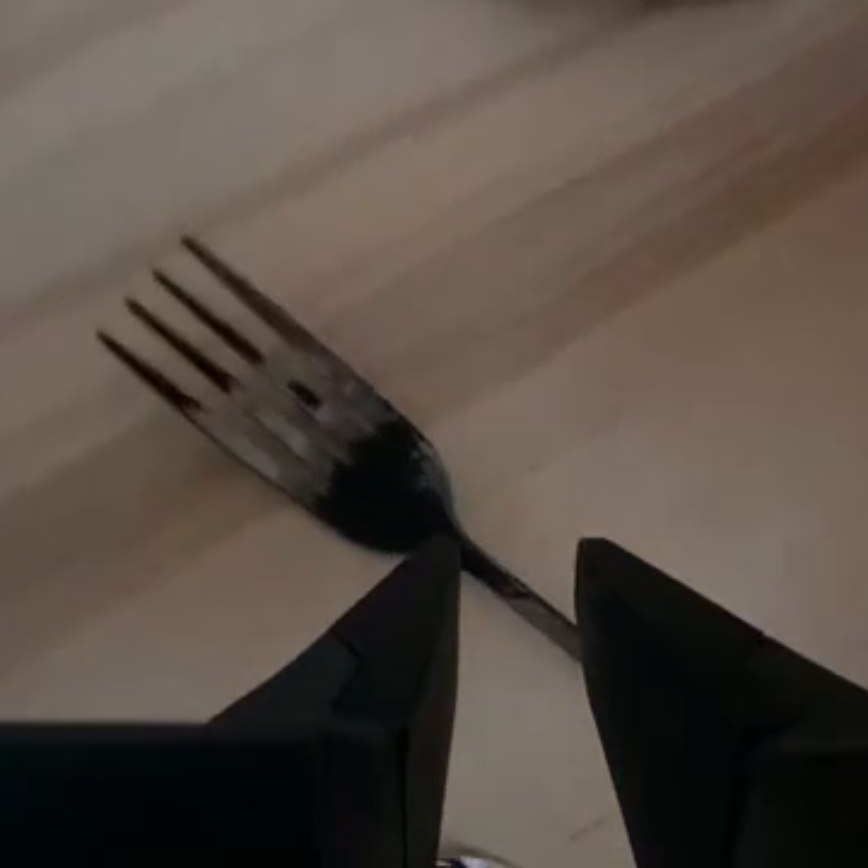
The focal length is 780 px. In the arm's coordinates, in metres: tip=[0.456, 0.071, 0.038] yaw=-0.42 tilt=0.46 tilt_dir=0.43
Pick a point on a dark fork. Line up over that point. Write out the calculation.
Dark fork: at (292, 415)
Going straight down, the gripper lands at: (441, 540)
Offset right in the image ≈ -0.028 m
Offset up in the image ≈ 0.023 m
Image right, in the arm's axes = (cos(yaw), sin(yaw)) = (cos(-0.42), sin(-0.42)) = (0.913, -0.408)
Image up, in the arm's axes = (-sin(yaw), cos(yaw)) = (0.408, 0.913)
Move = offset right * image right + offset up * image up = -0.028 * (0.913, -0.408) + 0.023 * (0.408, 0.913) = (-0.016, 0.032) m
Goal = tip + move = (0.456, 0.071) + (-0.016, 0.032) = (0.440, 0.103) m
Distance to move = sqrt((-0.016)^2 + 0.032^2) = 0.036 m
Lined up to begin with (within 0.02 m)? 0.036 >= 0.02, so no
